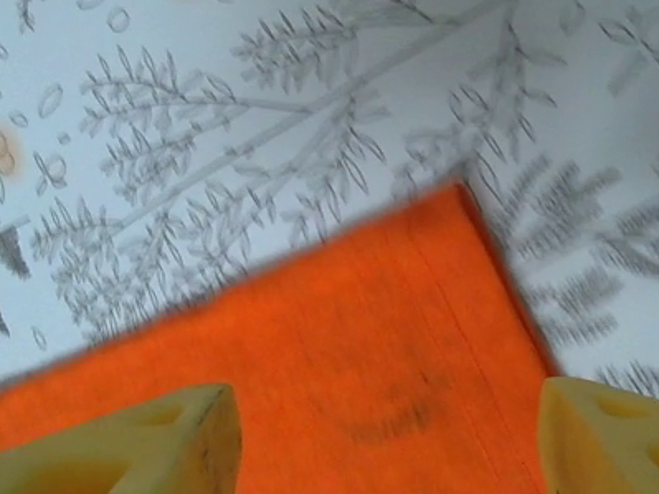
The orange cloth at (385,367) sits 2.1 in from the gripper's fingertips.
